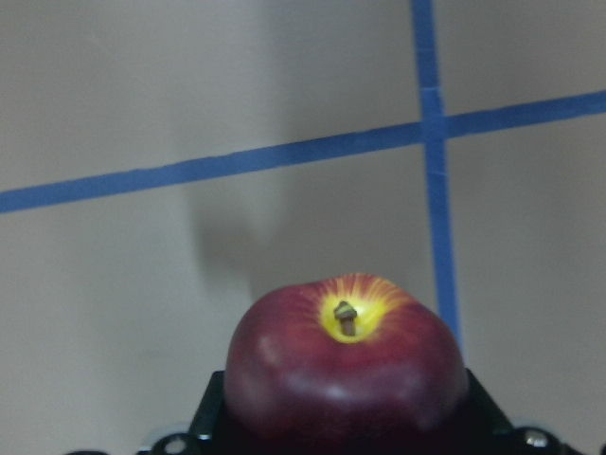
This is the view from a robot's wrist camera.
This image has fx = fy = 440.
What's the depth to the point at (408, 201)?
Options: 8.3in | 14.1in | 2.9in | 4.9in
8.3in
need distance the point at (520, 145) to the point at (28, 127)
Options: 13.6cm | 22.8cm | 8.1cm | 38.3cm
22.8cm
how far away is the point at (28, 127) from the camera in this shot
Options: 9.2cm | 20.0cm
20.0cm
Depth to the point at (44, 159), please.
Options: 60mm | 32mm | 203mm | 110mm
203mm
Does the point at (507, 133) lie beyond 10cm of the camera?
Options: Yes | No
Yes
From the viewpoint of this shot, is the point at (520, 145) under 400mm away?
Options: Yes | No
Yes
